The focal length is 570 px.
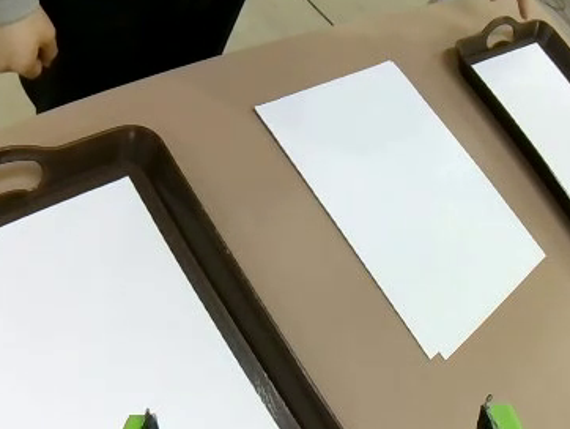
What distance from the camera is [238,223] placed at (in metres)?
0.49

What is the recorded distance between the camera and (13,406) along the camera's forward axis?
0.35 meters

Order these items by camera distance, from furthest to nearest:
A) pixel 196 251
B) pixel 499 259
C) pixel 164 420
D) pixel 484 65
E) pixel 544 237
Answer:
pixel 484 65, pixel 544 237, pixel 499 259, pixel 196 251, pixel 164 420

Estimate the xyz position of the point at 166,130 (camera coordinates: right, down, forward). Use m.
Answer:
(-0.109, -0.077, 0.509)

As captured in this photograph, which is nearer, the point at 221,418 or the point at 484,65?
the point at 221,418

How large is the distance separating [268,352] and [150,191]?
16.6 centimetres

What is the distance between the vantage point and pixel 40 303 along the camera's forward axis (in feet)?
1.29

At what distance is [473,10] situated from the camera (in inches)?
31.98

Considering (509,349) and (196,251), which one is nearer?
(196,251)

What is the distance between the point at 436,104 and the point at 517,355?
309mm

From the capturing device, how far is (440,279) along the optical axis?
54.6 centimetres

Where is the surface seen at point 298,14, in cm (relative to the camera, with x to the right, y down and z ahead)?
(4.7, -74.8, 204.6)

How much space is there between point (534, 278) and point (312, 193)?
27.8 cm

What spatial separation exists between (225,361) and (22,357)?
0.15m

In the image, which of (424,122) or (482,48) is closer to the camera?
(424,122)

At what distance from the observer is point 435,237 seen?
56.6 centimetres

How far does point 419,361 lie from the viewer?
494mm

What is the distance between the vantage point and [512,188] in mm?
650

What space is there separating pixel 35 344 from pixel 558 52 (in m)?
0.85

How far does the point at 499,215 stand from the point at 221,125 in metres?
0.33

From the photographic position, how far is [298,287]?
48.5 cm

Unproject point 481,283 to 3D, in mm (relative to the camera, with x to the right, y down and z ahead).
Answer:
(203, 70, 563)

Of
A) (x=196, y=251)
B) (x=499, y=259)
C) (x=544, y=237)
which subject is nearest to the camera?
(x=196, y=251)
